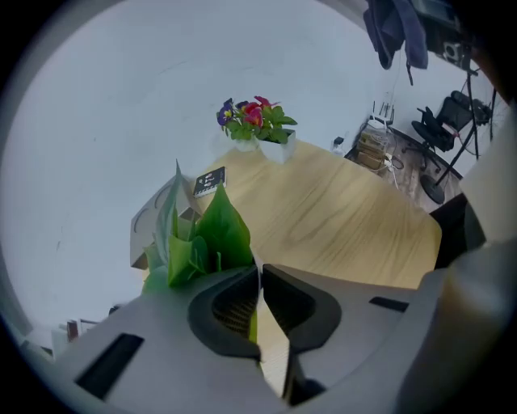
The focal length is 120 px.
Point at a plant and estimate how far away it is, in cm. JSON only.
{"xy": [246, 120], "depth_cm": 23.9}
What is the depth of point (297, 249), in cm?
18.6
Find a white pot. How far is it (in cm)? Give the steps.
Position in the image: (279, 153)
Opposite edges: (264, 155), (295, 143)
Size in the image = √((295 − 264)² + (155 − 143)²) = 33 px
Real size ≈ 8.1 cm
Distance = focal length × real size ÷ size in the image = 120 × 8.1 ÷ 33 = 29.5 cm
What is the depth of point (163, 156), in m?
0.278
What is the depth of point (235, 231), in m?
0.100
